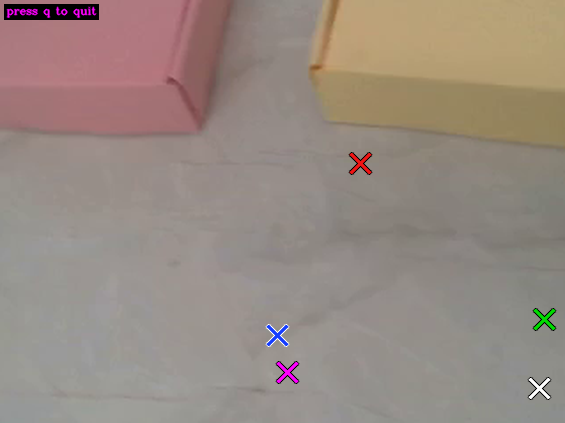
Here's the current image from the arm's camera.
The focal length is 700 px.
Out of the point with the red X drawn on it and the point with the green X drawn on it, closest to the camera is the point with the green X drawn on it.
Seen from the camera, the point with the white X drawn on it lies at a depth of 11 in.
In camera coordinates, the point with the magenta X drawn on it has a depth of 12 in.
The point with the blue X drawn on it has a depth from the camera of 12 in.
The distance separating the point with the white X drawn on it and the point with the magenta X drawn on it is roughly 4 in.
